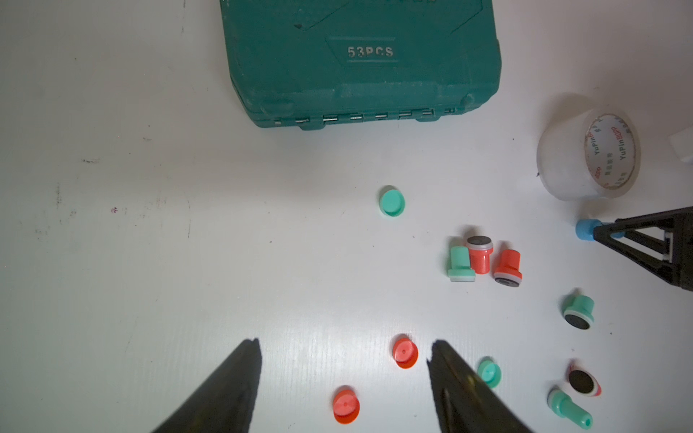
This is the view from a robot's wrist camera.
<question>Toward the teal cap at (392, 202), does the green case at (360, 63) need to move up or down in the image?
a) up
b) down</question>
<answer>b</answer>
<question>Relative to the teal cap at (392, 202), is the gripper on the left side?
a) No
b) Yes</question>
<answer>b</answer>
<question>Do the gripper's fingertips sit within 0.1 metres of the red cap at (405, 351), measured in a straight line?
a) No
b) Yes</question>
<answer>a</answer>
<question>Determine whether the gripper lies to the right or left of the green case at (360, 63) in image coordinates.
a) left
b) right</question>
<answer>a</answer>
